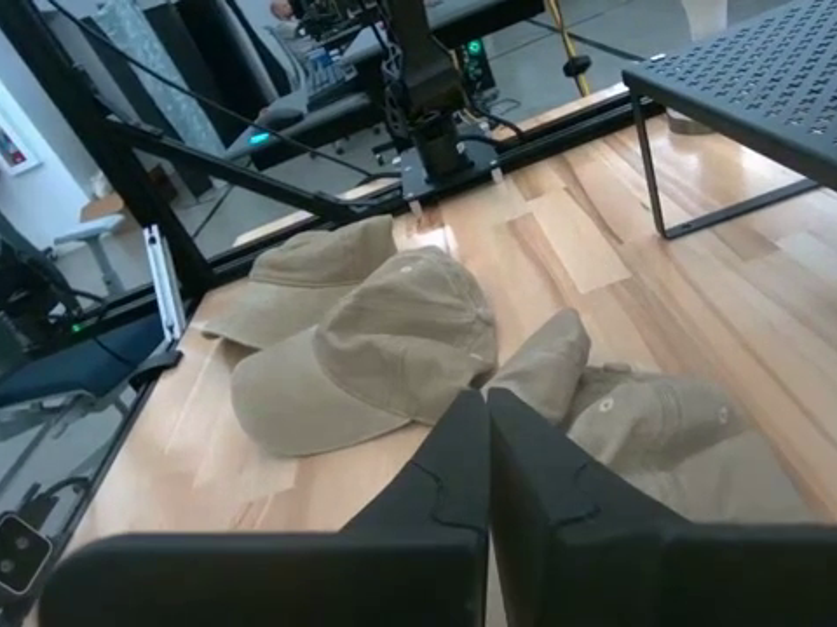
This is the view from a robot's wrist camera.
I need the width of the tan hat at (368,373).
99 mm
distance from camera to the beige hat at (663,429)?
267 mm
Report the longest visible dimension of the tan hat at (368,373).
202 mm
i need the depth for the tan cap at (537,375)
314 mm
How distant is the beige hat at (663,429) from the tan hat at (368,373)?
193 mm
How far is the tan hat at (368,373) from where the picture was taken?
384 mm
